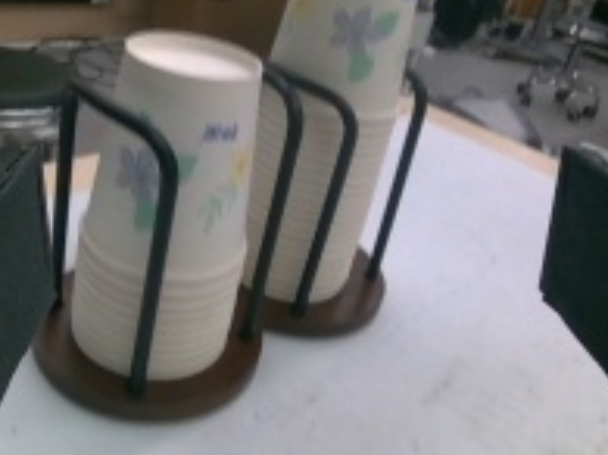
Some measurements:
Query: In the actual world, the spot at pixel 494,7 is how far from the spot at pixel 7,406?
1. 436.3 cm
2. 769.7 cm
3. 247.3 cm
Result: 1
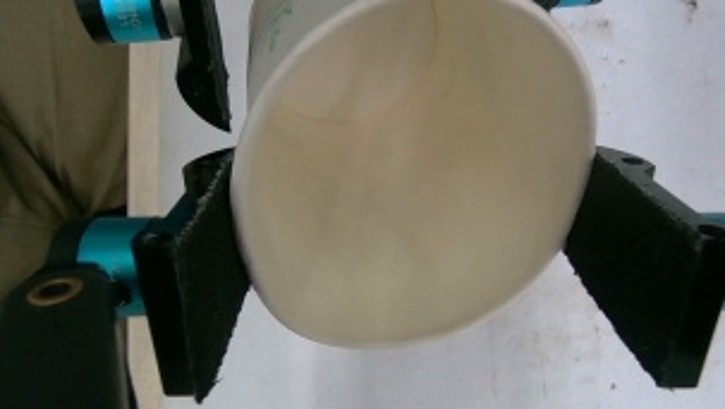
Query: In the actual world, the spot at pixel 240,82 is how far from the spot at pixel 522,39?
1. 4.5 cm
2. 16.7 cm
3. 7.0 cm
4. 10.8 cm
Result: 2
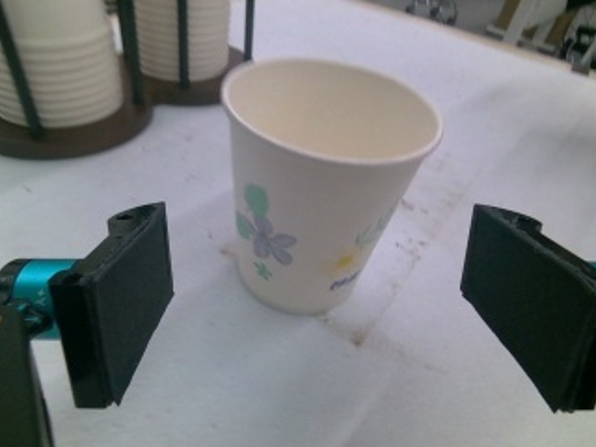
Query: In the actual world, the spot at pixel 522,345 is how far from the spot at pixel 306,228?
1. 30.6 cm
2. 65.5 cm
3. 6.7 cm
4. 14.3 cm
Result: 3
